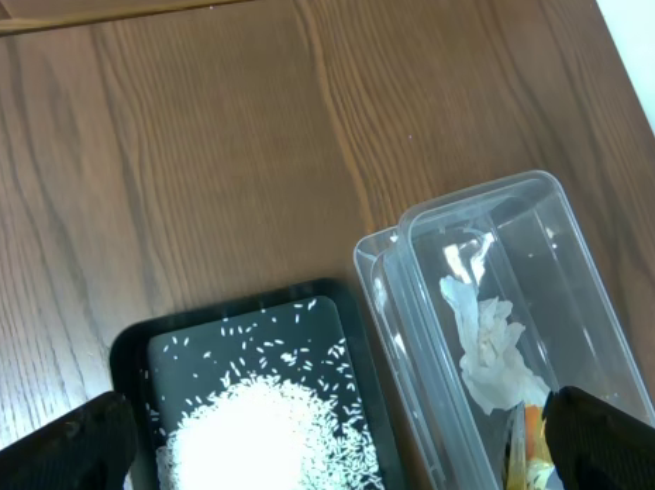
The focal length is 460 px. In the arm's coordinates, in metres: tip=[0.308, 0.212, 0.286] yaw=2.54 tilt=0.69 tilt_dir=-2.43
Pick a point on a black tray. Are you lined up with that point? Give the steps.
Black tray: pixel (144, 390)
Where the gripper would land if it went straight down: (259, 366)
Offset right in the picture ≈ -0.089 m
Offset up in the picture ≈ -0.020 m
Picture right, in the arm's axes = (cos(yaw), sin(yaw)) = (cos(2.54), sin(2.54)) = (-0.824, 0.566)
Picture up, in the arm's axes = (-sin(yaw), cos(yaw)) = (-0.566, -0.824)
Move = offset right · picture right + offset up · picture up = -0.089 · (-0.824, 0.566) + (-0.020) · (-0.566, -0.824) = (0.085, -0.034) m
Target = tip + move = (0.308, 0.212) + (0.085, -0.034) = (0.393, 0.178) m
Length of the move = √(0.085² + (-0.034)²) = 0.092 m
Lined up (within 0.02 m)? 0.092 ≥ 0.02, so no
